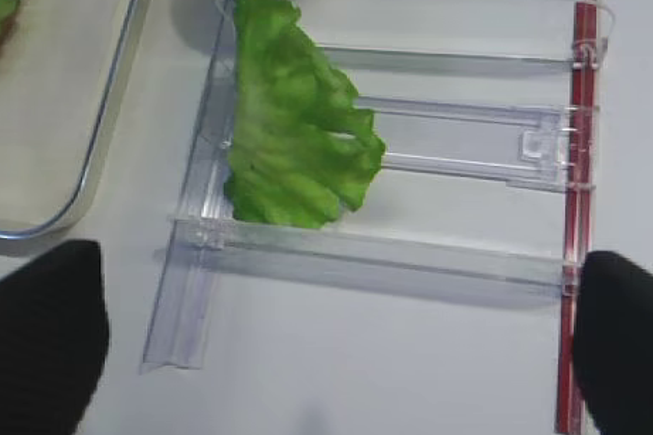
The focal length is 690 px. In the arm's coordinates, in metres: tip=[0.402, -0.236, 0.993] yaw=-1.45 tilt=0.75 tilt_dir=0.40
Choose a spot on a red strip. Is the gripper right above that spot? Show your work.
Red strip: pixel (584, 102)
Where the gripper would land: (453, 340)
Gap right in the picture ≈ 0.064 m
Gap up in the picture ≈ 0.106 m
Picture right, in the arm's axes = (cos(yaw), sin(yaw)) = (cos(-1.45), sin(-1.45)) = (0.121, -0.993)
Picture up, in the arm's axes = (-sin(yaw), cos(yaw)) = (0.993, 0.121)
Move = gap right · picture right + gap up · picture up = 0.064 · (0.121, -0.993) + 0.106 · (0.993, 0.121) = (0.113, -0.051) m
Target = tip + move = (0.402, -0.236) + (0.113, -0.051) = (0.515, -0.287) m
Length of the move = √(0.113² + (-0.051)²) = 0.124 m
Lined up (within 0.02 m)? 0.124 ≥ 0.02, so no
